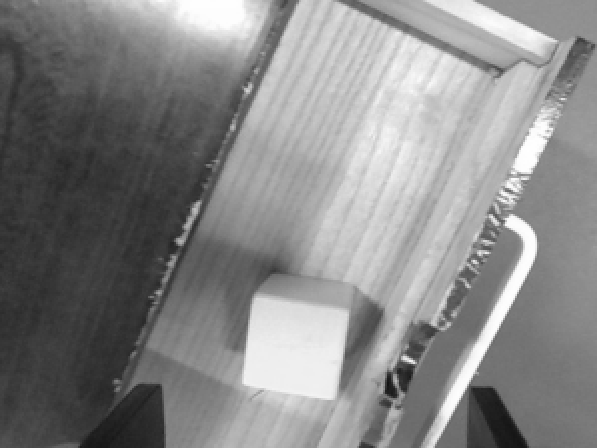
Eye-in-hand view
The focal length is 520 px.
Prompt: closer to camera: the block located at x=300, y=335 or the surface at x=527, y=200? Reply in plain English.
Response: When the block located at x=300, y=335 and the surface at x=527, y=200 are compared by distance to the camera, the closer is the block located at x=300, y=335.

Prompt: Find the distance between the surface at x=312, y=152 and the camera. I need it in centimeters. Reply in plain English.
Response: The camera is separated from the surface at x=312, y=152 by 29.6 cm.

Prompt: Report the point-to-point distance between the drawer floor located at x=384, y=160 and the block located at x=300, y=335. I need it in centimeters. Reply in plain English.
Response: The distance from the drawer floor located at x=384, y=160 to the block located at x=300, y=335 is 10.8 cm.

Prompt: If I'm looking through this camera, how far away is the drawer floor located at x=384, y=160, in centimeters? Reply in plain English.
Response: Looking through the camera, the drawer floor located at x=384, y=160 is about 29.0 cm away.

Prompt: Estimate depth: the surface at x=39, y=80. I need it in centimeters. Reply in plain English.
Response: In camera coordinates, the surface at x=39, y=80 has a depth of 22.5 cm.

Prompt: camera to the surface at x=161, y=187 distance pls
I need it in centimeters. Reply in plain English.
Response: The surface at x=161, y=187 is at a depth of 22.1 cm.

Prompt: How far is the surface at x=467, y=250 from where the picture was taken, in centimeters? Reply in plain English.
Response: In this image, the depth of the surface at x=467, y=250 is roughly 22.4 cm.

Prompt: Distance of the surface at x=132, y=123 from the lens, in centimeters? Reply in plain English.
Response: The distance between the lens and the surface at x=132, y=123 is 22.0 cm.

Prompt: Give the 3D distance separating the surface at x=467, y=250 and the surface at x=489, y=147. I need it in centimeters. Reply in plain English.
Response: The Euclidean distance from the surface at x=467, y=250 to the surface at x=489, y=147 measures 5.4 cm.

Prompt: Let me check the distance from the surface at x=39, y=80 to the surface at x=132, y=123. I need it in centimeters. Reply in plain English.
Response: The distance separating the surface at x=39, y=80 and the surface at x=132, y=123 is roughly 4.4 cm.

